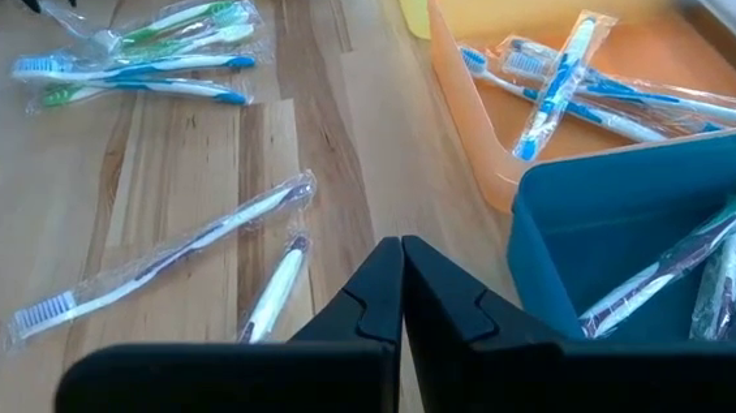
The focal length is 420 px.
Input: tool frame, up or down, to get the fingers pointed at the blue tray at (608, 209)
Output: down
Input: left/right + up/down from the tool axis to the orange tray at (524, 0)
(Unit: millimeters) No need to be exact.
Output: 120mm right, 71mm up
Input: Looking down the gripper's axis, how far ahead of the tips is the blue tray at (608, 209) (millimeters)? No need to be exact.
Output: 138mm
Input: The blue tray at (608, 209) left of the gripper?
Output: no
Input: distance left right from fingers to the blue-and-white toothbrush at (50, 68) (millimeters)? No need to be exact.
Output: 272mm left
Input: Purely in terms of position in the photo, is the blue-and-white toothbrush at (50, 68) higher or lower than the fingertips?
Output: higher
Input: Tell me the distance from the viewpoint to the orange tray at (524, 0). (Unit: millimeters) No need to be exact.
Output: 347mm
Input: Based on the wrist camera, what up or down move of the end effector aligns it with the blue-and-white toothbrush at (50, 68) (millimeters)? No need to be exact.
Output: 20mm up
